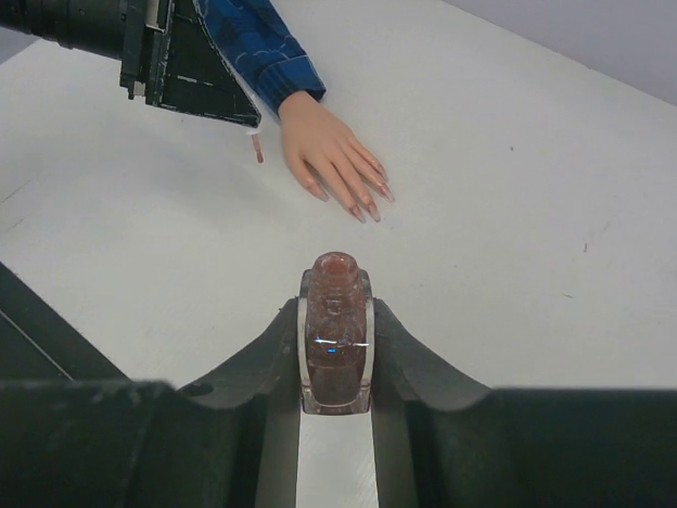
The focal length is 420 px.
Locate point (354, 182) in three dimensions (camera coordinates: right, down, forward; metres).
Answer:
(0.018, -0.083, 0.495)

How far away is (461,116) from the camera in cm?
57.0

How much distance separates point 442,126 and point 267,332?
51.7 cm

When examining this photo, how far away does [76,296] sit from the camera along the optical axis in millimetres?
462

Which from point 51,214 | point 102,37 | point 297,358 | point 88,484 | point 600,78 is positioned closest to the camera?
point 88,484

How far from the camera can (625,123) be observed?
0.56 metres

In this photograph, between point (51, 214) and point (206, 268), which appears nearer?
point (206, 268)

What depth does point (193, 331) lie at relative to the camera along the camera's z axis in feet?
1.45

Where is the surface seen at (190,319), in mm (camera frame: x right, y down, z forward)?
(-157, 70, 449)

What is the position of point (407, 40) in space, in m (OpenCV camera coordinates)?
(0.104, -0.321, 0.637)

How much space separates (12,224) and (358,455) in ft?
1.57

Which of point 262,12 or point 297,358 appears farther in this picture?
point 262,12

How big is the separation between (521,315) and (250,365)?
42.2 cm

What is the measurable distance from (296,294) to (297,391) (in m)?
0.35

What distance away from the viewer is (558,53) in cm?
62.3

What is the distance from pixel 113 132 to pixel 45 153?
0.291ft

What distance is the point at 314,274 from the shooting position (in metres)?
0.12

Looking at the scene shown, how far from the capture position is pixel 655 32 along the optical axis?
1.756 feet

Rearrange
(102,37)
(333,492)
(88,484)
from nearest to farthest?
1. (88,484)
2. (102,37)
3. (333,492)

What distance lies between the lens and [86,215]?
507 mm

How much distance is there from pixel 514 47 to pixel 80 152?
24.79 inches

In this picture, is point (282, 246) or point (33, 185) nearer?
point (282, 246)

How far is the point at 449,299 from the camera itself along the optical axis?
457mm
